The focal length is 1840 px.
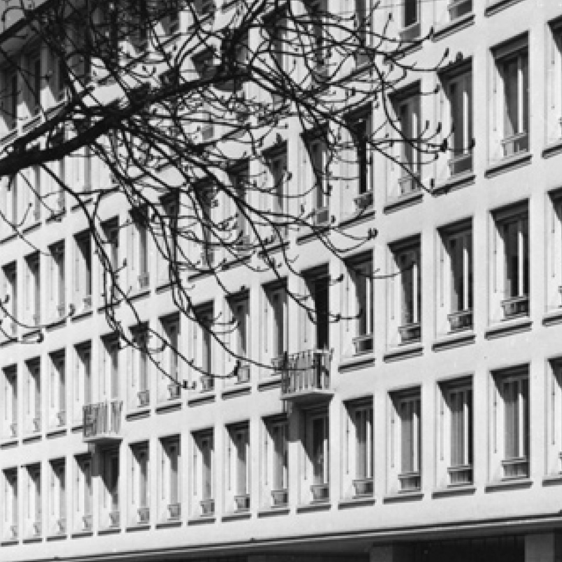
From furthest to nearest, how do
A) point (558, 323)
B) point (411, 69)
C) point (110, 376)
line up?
point (110, 376)
point (558, 323)
point (411, 69)

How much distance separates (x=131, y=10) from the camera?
29.6 ft

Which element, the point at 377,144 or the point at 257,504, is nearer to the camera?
the point at 377,144

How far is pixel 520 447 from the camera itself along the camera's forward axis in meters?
34.5

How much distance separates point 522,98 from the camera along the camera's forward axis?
35072 millimetres

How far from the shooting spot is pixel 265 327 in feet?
142

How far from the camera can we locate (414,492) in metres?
37.0

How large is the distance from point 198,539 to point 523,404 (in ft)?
43.9

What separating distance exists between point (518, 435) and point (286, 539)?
27.3 feet

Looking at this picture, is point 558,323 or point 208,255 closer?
point 208,255

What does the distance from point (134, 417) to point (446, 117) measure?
655 inches

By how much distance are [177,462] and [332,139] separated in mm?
39009

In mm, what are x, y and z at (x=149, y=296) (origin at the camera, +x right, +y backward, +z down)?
(-3455, -48725, 417)

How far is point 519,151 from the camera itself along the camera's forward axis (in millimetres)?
34944

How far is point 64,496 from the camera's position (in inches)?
2113

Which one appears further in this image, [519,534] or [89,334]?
[89,334]

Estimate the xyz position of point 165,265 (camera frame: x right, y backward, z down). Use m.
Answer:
(-2.93, -46.70, -0.39)

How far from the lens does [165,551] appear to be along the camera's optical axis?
154 ft

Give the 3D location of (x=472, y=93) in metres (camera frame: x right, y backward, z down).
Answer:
(3.77, -36.20, -3.70)

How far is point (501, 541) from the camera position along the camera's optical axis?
36.0 m

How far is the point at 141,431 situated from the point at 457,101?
53.0 feet

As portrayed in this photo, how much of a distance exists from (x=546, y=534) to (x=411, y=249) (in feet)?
22.9

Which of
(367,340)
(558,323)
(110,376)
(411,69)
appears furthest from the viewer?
(110,376)
